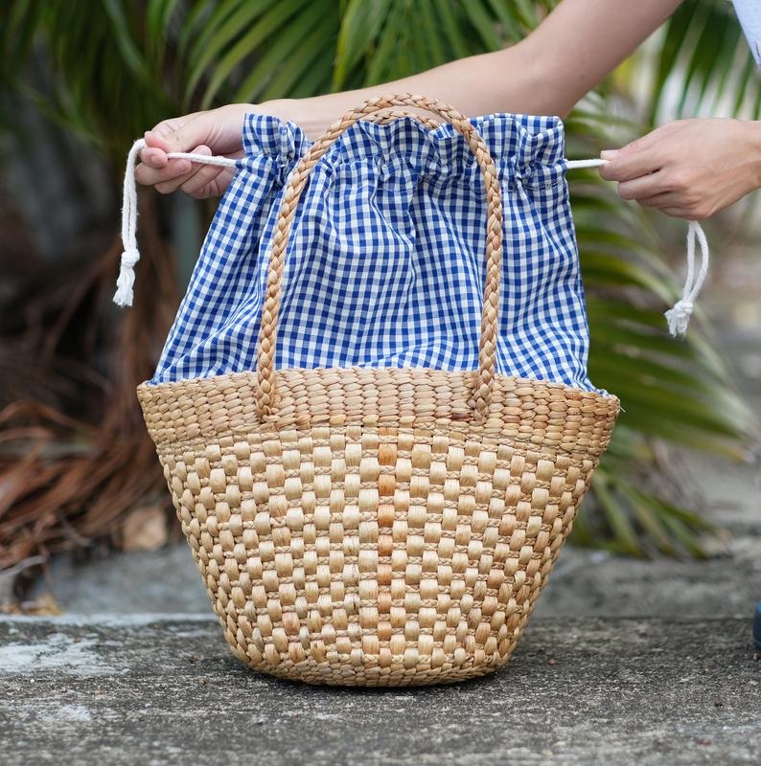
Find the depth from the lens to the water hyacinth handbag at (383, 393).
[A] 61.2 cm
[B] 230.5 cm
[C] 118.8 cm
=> C
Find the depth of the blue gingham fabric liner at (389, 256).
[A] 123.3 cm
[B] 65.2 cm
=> A
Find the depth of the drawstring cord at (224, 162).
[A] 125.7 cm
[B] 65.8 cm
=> A
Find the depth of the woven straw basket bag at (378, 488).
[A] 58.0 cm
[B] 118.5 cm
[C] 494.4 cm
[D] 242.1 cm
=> B
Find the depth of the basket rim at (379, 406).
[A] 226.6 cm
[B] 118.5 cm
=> B
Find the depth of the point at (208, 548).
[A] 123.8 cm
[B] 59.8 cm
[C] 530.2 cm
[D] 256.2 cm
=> A
